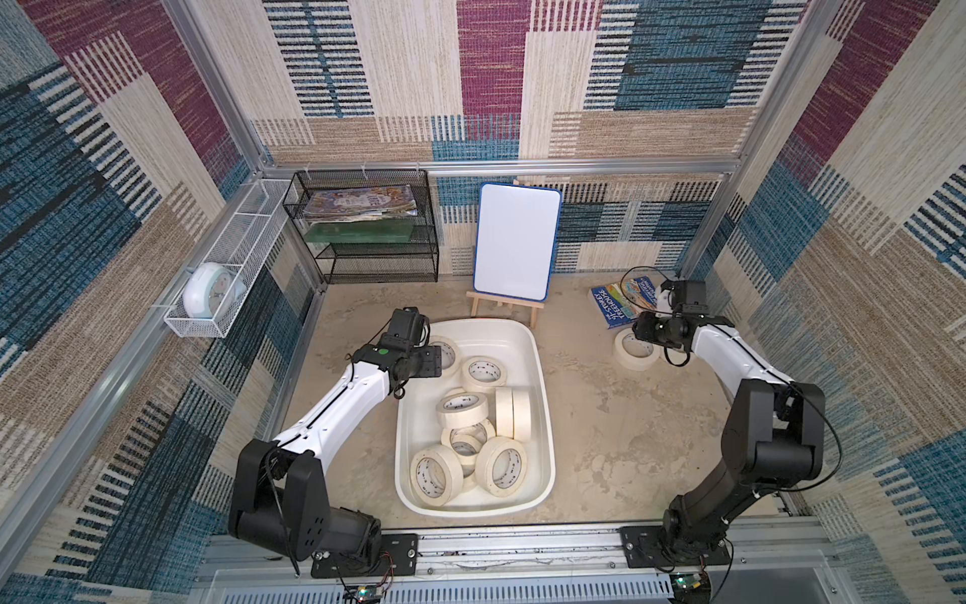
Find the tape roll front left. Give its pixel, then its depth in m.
(434, 480), 0.832 m
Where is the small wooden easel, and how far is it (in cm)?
(534, 305), 105.4 cm
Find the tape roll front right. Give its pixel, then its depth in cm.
(500, 464), 84.8 cm
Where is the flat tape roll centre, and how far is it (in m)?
(463, 409), 0.815 m
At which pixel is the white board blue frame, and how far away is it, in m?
(516, 234), 1.013 m
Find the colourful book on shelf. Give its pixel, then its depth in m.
(329, 204), 0.857 m
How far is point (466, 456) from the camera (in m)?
0.80
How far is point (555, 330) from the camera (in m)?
1.11
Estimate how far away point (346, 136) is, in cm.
91.2
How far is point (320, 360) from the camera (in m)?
1.05
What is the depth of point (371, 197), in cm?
90.9
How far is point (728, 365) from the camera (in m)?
0.57
